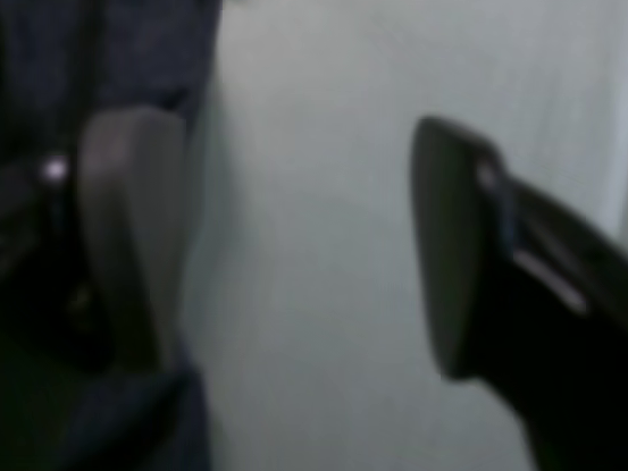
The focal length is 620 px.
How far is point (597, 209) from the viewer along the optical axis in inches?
10.09

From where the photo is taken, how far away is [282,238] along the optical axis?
0.771 feet

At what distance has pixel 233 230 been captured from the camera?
23.3 cm

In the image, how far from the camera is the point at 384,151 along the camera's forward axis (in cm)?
24.9

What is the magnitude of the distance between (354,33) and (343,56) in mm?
12

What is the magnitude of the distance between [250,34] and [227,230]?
0.083m

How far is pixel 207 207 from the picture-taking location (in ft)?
0.765

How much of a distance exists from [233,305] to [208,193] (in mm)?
43

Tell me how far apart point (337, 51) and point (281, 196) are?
0.068 metres

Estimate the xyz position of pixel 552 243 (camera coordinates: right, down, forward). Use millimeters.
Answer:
(29, 1, 77)

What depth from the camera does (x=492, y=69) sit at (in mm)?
264

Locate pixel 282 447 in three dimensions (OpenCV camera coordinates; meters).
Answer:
(-0.011, 0.073, 0.219)

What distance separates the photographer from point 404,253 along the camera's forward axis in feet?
0.790

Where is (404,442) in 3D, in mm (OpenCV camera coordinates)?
(32, 73, 226)

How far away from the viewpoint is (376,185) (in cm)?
24.5

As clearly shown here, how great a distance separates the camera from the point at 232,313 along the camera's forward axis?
226 millimetres
